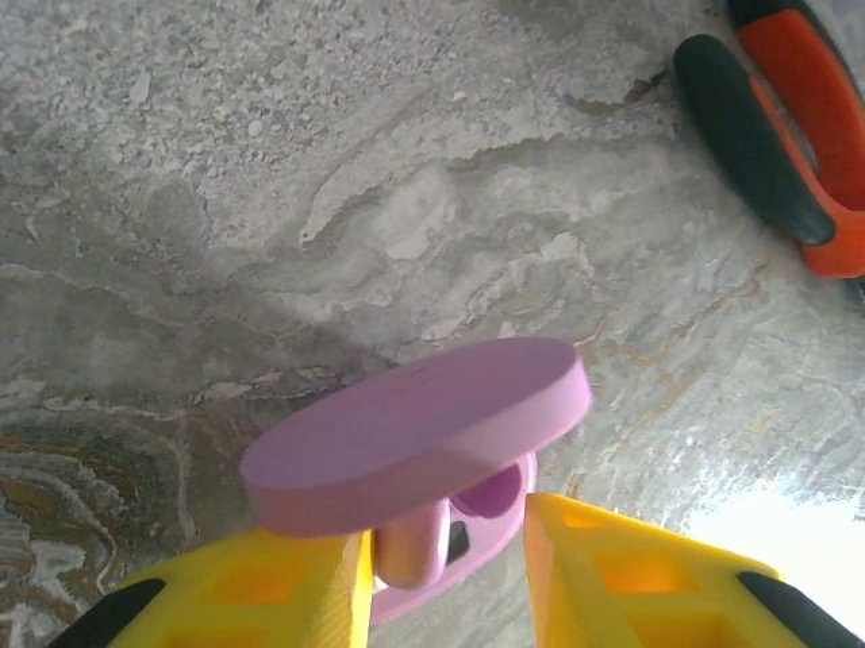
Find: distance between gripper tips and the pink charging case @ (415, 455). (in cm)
approximately 3.2 cm
